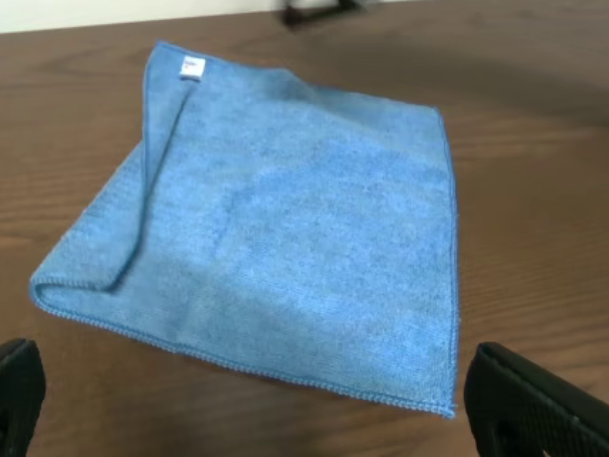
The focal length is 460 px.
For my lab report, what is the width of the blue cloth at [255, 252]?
249 millimetres
